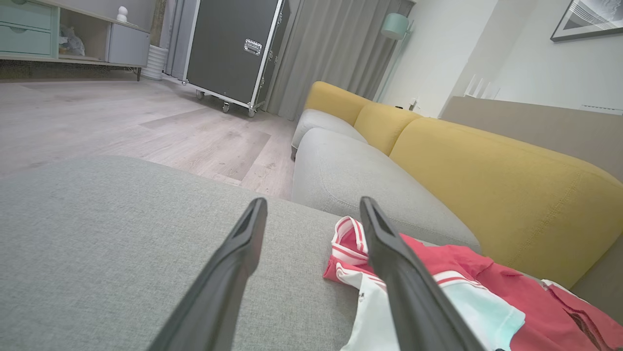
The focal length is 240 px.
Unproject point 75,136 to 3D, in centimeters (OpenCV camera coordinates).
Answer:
(-107.1, -22.9, 103.1)

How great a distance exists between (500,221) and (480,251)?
12.1 centimetres

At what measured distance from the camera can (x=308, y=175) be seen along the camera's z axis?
825 millimetres

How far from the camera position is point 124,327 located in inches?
6.52

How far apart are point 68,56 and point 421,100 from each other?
276.8cm

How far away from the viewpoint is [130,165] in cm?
36.9

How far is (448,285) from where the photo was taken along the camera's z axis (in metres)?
0.283

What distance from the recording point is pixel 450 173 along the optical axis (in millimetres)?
1026

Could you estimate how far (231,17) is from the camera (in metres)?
2.098

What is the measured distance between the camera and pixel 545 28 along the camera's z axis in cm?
137.9

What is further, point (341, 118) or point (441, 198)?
point (341, 118)

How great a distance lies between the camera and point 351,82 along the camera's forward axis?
338.7 cm

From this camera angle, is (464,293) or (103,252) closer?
(103,252)

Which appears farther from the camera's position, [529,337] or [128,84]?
[128,84]

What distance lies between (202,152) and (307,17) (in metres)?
2.691

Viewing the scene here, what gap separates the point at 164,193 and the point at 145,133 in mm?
1278

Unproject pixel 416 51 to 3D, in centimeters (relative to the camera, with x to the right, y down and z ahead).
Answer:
(113.1, -145.4, 252.8)
